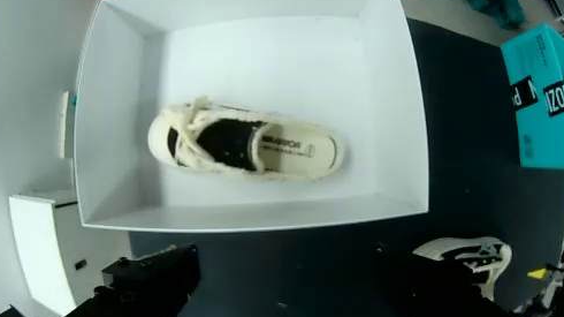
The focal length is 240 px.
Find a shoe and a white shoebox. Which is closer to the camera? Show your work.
Shoe: pixel (200, 135), depth ≈ 27.7 cm
White shoebox: pixel (299, 37), depth ≈ 34.0 cm
Depths: 27.7 < 34.0
Closer to the camera: shoe
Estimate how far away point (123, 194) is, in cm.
29.2
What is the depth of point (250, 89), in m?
0.339
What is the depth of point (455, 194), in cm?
35.3
